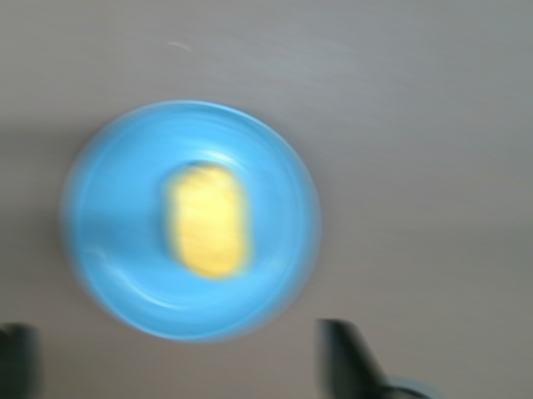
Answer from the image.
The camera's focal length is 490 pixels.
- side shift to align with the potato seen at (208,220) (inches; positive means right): +0.4
